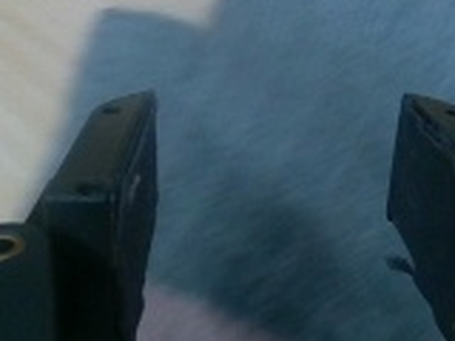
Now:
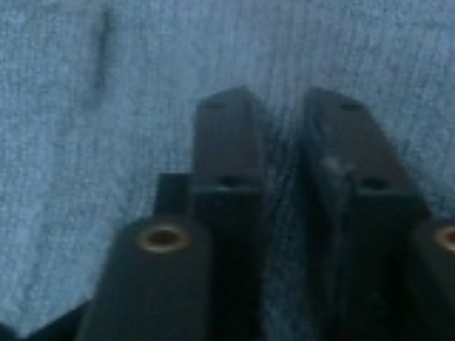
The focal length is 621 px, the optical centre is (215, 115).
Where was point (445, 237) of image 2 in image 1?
on the gripper
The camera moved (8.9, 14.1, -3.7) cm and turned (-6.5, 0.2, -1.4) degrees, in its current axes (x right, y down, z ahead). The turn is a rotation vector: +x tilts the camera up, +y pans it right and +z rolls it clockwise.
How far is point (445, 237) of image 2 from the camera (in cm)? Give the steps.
Match in image 1: it moves with the camera, so can't triangulate
Depth ≈ 7.0 cm
